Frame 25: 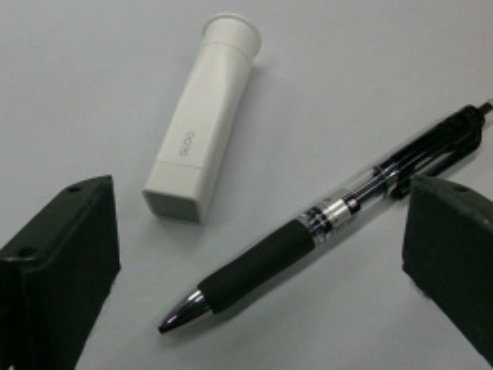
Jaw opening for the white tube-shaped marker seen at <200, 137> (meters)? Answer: roughly 0.022 metres
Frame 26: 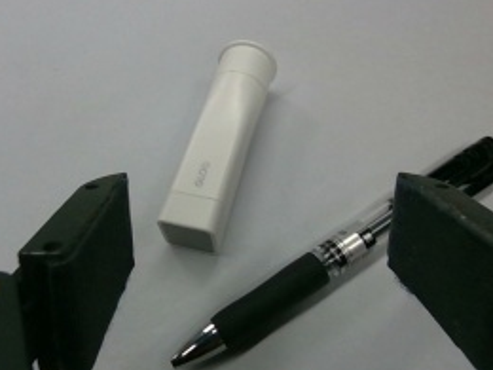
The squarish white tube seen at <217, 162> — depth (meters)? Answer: roughly 0.145 metres
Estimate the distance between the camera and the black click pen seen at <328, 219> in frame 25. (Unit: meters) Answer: roughly 0.135 metres
